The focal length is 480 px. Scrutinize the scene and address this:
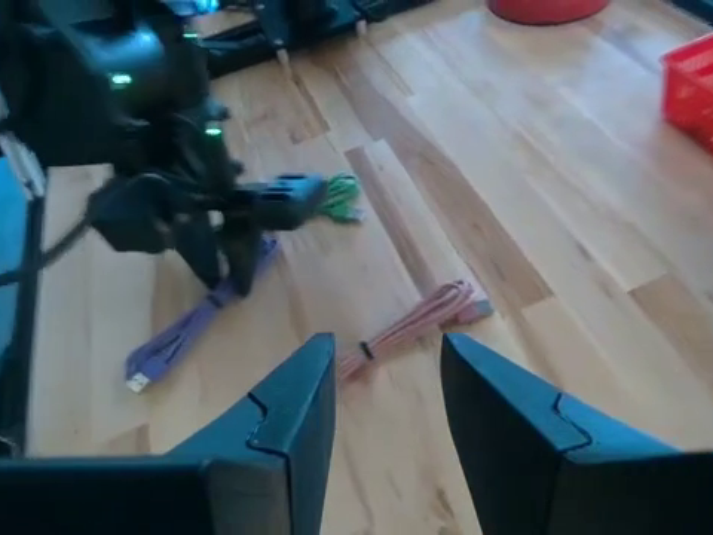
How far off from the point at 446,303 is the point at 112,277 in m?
0.305

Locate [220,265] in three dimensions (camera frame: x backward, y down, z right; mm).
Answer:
(-401, -2, -114)

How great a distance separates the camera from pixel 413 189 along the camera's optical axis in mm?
441

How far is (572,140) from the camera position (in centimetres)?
44.4

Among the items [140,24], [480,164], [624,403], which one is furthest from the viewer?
[480,164]

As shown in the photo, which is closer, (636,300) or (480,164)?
(636,300)

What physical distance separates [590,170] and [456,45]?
0.244m

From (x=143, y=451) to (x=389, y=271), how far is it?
0.742ft

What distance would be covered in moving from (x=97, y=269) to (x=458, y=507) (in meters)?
0.373

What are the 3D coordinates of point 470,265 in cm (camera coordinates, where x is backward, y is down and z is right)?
(-38.3, -0.2, 9.0)

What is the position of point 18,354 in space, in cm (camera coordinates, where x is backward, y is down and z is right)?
(-40.4, 7.4, -29.0)

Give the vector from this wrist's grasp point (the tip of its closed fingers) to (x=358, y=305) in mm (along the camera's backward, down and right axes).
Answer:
(-269, 11, -7)

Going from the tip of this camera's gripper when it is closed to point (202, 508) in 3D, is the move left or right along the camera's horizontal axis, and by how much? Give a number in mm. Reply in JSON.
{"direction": "left", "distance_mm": 20}

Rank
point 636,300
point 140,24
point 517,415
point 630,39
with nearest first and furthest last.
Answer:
point 517,415 → point 140,24 → point 636,300 → point 630,39

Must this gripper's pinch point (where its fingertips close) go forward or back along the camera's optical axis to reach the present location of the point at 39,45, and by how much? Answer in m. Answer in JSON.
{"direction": "forward", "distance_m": 0.116}

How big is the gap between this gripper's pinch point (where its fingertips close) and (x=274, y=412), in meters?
0.047

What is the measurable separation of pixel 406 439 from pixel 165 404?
0.180 meters

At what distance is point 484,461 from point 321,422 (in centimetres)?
2.8

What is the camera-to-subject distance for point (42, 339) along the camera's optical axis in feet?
1.344

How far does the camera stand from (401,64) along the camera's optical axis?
56.2 cm

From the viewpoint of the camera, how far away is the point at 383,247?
0.407 metres

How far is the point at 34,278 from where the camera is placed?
455 mm

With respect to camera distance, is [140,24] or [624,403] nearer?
[140,24]

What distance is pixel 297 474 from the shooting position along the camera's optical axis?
0.062 metres

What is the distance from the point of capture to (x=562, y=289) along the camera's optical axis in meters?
0.357

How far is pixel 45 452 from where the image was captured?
34.8 centimetres

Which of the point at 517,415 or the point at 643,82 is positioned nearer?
the point at 517,415
